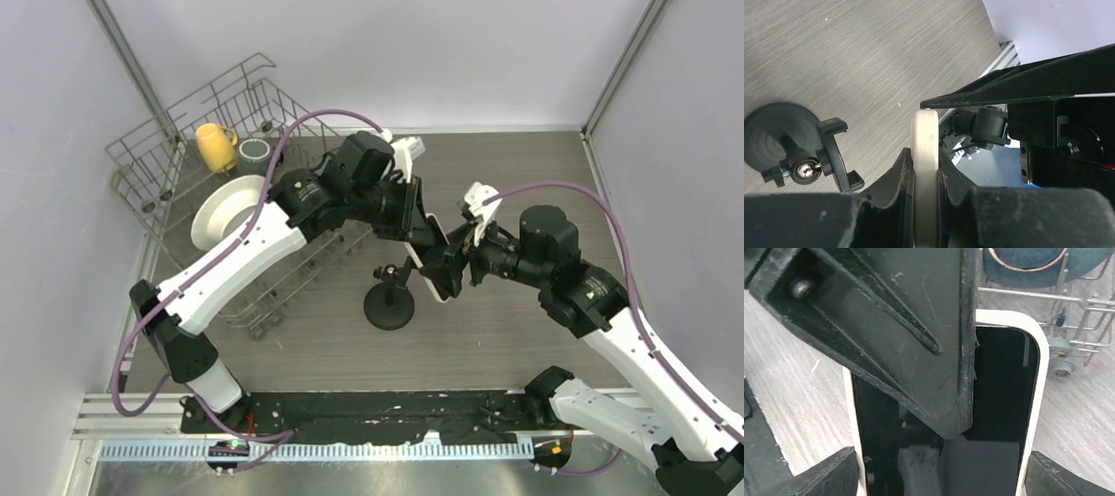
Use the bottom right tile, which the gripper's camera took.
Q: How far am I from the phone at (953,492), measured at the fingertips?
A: 0.7 in
